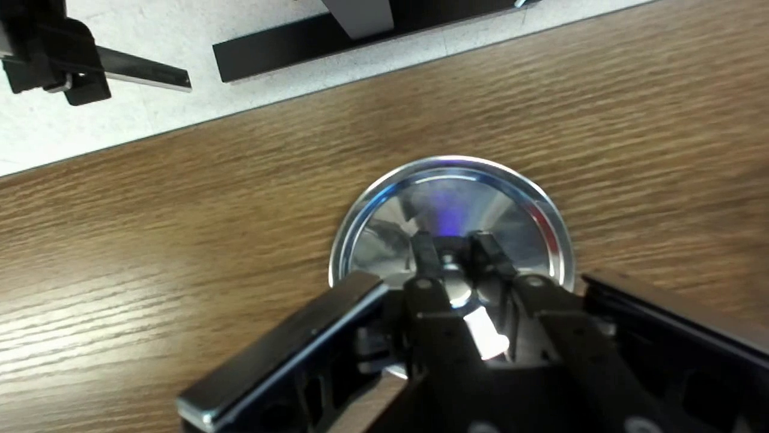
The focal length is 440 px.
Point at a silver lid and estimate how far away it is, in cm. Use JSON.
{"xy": [449, 196], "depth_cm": 17.2}
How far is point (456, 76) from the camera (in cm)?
16.9
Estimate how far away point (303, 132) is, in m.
0.178
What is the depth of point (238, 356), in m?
0.095
